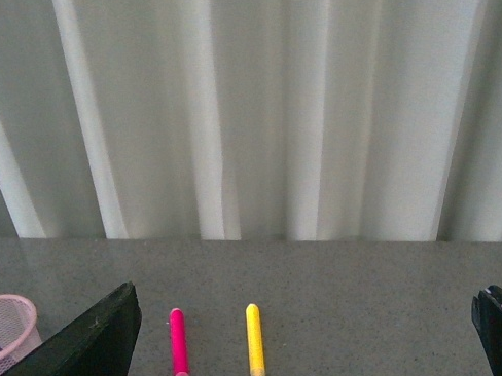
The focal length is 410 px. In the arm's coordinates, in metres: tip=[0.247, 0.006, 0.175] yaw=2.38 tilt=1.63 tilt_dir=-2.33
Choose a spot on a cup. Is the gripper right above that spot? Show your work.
Cup: at (14, 316)
Spot straight below the gripper: below the picture
Offset right in the picture ≈ -0.260 m
Offset up in the picture ≈ 0.222 m
Picture right, in the arm's axes = (cos(yaw), sin(yaw)) = (cos(2.38), sin(2.38)) = (-0.724, 0.690)
Picture up, in the arm's axes = (-sin(yaw), cos(yaw)) = (-0.690, -0.724)
Move = offset right × picture right + offset up × picture up = -0.260 × (-0.724, 0.690) + 0.222 × (-0.690, -0.724) = (0.035, -0.340) m
New position = tip + move = (0.247, 0.006) + (0.035, -0.340) = (0.282, -0.334) m
Length of the move = √(0.035² + (-0.340)²) = 0.342 m
Lined up (within 0.02 m)? 0.342 ≥ 0.02, so no
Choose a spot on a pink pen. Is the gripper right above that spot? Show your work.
Pink pen: at (179, 349)
Spot straight below the gripper: below the picture
Offset right in the picture ≈ -0.112 m
Offset up in the picture ≈ 0.244 m
Picture right, in the arm's axes = (cos(yaw), sin(yaw)) = (cos(2.38), sin(2.38)) = (-0.724, 0.690)
Picture up, in the arm's axes = (-sin(yaw), cos(yaw)) = (-0.690, -0.724)
Move = offset right × picture right + offset up × picture up = -0.112 × (-0.724, 0.690) + 0.244 × (-0.690, -0.724) = (-0.087, -0.254) m
New position = tip + move = (0.247, 0.006) + (-0.087, -0.254) = (0.160, -0.248) m
Length of the move = √((-0.087)² + (-0.254)²) = 0.268 m
Lined up (within 0.02 m)? 0.268 ≥ 0.02, so no
